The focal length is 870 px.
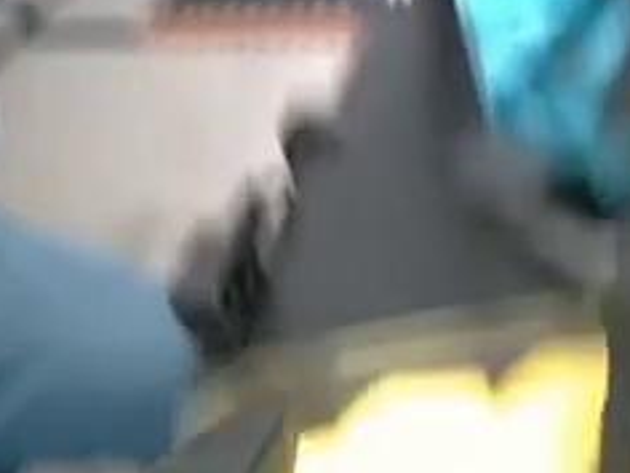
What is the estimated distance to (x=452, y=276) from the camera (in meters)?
0.43

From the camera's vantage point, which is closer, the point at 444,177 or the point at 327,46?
the point at 444,177

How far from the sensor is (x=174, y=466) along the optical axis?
8.0cm

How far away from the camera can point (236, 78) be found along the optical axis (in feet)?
7.03

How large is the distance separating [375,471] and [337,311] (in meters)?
0.21

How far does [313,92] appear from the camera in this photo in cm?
202.2

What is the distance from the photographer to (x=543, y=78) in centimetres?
41.2

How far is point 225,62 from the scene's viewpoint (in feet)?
7.22

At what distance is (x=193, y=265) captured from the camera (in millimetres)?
414

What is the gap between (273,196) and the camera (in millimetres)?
493

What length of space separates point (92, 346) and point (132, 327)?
3.8 centimetres

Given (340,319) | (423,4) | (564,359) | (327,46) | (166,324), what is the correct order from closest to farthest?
(564,359), (340,319), (423,4), (166,324), (327,46)

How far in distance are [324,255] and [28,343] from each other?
40.8cm

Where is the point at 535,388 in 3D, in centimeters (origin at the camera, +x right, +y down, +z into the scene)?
(6.1, 4.2, 23.5)

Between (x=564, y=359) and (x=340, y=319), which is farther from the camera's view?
(x=340, y=319)

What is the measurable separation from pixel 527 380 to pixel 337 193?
27.5cm

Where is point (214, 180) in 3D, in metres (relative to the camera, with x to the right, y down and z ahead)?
(-0.211, -0.118, 1.880)

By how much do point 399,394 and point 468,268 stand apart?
0.20m

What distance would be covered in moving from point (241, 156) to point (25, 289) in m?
1.15

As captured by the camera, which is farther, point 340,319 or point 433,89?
point 433,89

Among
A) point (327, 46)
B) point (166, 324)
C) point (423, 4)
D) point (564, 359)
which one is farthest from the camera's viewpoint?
point (327, 46)

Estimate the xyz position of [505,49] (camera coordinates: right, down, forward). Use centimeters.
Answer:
(9.2, -8.9, 41.4)

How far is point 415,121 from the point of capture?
0.53 m
